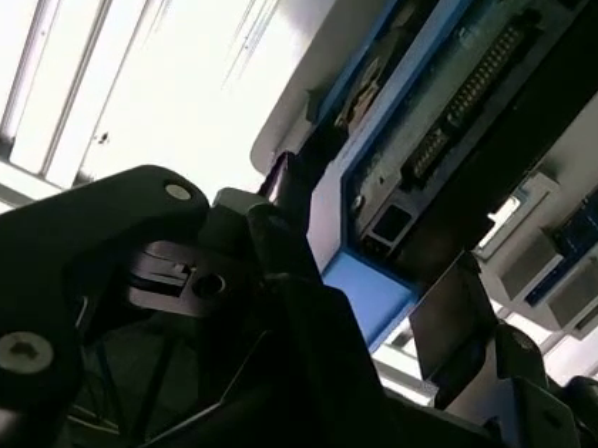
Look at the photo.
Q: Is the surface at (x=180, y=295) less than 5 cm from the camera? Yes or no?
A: no
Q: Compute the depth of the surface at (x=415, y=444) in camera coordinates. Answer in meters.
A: 0.083 m
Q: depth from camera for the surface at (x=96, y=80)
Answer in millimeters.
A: 272 mm
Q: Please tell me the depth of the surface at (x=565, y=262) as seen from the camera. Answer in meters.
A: 0.268 m
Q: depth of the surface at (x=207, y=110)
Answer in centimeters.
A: 27.5 cm
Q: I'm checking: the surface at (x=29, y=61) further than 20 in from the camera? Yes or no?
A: no
